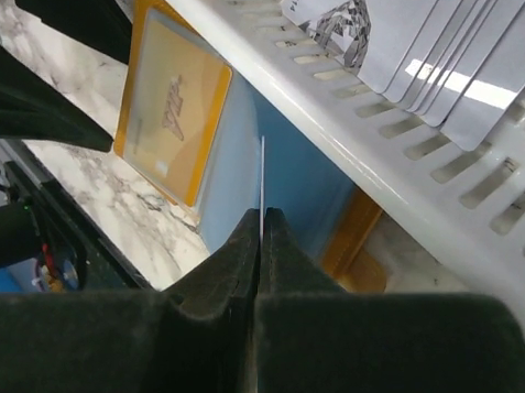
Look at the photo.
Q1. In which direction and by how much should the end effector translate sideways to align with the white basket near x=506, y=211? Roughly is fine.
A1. 7 centimetres to the right.

